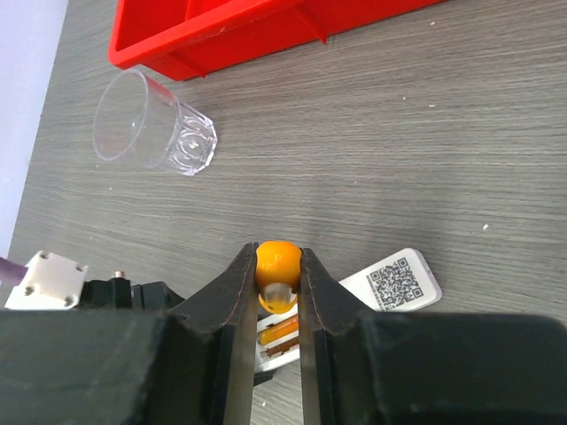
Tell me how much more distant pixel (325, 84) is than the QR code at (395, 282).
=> about 3.1 inches
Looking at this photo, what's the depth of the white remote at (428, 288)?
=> about 8.0 inches
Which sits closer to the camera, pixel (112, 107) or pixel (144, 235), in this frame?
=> pixel (112, 107)
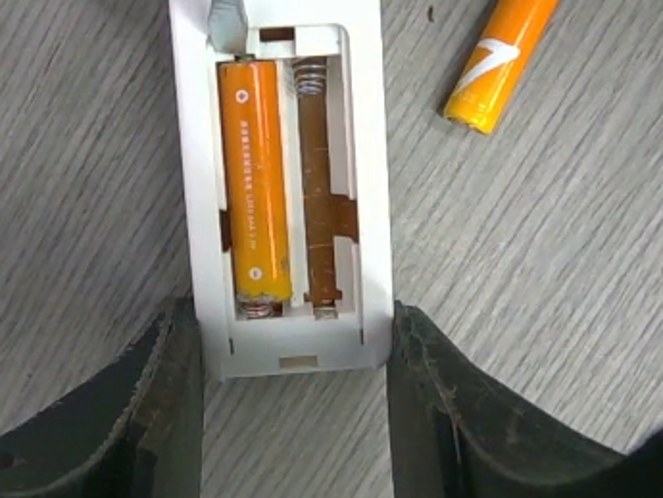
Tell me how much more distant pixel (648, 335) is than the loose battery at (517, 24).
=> about 1.1 inches
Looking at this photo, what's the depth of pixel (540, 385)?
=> about 6.6 inches
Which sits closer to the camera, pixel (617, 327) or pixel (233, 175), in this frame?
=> pixel (233, 175)
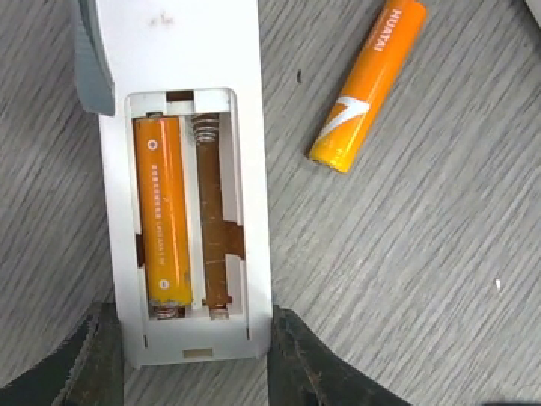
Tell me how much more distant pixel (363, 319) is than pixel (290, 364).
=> about 2.2 inches
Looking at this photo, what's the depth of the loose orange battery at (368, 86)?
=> about 5.7 inches
